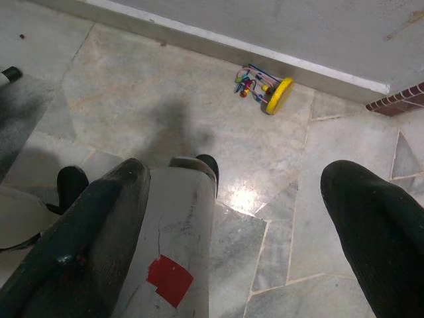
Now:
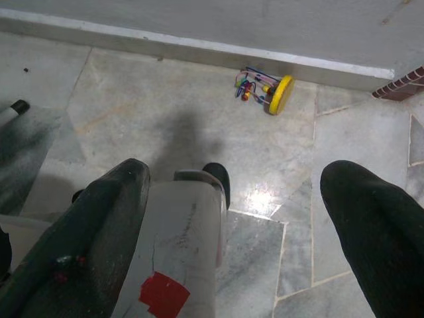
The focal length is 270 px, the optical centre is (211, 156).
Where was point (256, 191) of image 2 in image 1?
[243, 187]
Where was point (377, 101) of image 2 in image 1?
[369, 113]
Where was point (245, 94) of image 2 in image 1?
[244, 90]
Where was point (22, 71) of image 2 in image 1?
[17, 38]
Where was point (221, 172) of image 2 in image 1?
[213, 164]
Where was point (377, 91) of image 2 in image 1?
[370, 104]
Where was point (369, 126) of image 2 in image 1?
[359, 137]
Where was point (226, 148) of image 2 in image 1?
[219, 142]
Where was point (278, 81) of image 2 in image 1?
[279, 82]
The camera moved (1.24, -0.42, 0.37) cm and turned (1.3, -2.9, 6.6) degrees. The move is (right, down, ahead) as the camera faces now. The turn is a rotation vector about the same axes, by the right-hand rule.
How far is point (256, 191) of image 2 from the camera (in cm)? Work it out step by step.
Match in image 1: (243, 187)
Lens distortion: small
With the camera's turn undone = (243, 187) rotated by (-1.3, 2.9, -6.6) degrees = (261, 189)
Shift in x = 261 - 256 = 5 px, too small to triangulate
Depth by eye: about 61.5 cm
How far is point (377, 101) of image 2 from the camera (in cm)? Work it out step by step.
Match in image 1: (369, 113)
Lens distortion: small
With the camera's turn undone = (369, 113) rotated by (-1.3, 2.9, -6.6) degrees = (381, 99)
Shift in x = 381 - 377 = 4 px, too small to triangulate
Depth by eye: about 60.7 cm
